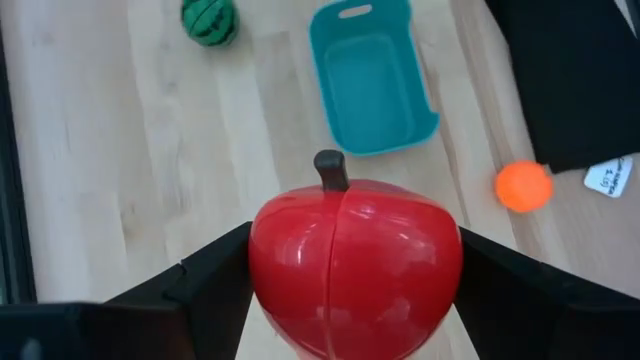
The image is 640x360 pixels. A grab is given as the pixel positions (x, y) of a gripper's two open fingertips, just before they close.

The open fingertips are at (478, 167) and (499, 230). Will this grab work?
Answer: No

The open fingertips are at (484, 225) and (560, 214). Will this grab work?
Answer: No

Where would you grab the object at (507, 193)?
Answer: [[507, 154], [521, 221]]

